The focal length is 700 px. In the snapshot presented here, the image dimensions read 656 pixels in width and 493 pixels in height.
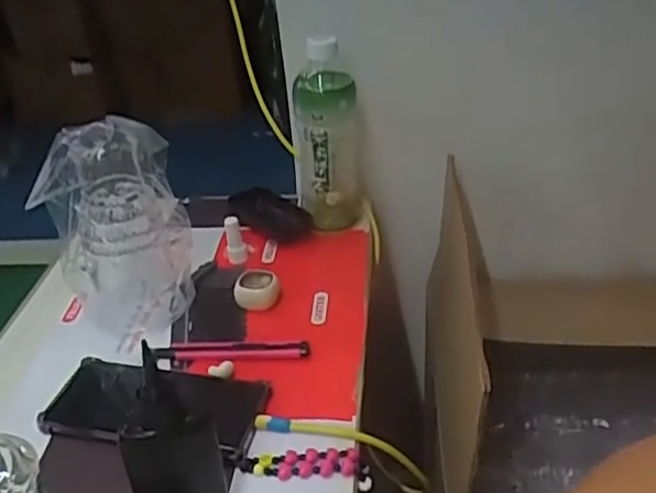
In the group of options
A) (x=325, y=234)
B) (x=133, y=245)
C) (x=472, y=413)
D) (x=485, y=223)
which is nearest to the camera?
(x=133, y=245)

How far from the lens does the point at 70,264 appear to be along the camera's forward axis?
1.991ft

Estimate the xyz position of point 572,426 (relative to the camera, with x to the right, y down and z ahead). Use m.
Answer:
(0.290, 0.213, 0.827)

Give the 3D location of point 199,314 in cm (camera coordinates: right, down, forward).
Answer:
(-12.1, 6.4, 65.8)

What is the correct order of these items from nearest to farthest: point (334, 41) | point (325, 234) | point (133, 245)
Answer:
point (133, 245), point (334, 41), point (325, 234)

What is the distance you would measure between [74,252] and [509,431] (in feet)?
1.764

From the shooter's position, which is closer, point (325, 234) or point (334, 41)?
point (334, 41)

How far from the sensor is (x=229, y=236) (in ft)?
2.331

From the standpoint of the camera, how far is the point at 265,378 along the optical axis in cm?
56.7

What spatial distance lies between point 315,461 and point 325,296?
20.1 cm

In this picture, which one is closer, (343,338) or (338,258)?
(343,338)

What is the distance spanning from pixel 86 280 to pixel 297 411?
0.224 m

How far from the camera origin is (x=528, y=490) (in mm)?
754

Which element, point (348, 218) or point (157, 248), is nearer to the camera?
point (157, 248)

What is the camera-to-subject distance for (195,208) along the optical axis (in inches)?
31.54

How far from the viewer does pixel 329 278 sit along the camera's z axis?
67.9 cm

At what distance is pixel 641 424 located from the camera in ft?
2.698

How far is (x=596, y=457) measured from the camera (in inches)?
30.92

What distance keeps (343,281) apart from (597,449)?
36.7 cm

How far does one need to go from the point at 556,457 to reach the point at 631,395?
0.129 metres

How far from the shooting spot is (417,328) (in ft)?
3.046

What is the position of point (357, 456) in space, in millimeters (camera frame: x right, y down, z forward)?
(21, 148, 493)

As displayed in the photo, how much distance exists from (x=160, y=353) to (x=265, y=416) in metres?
0.133
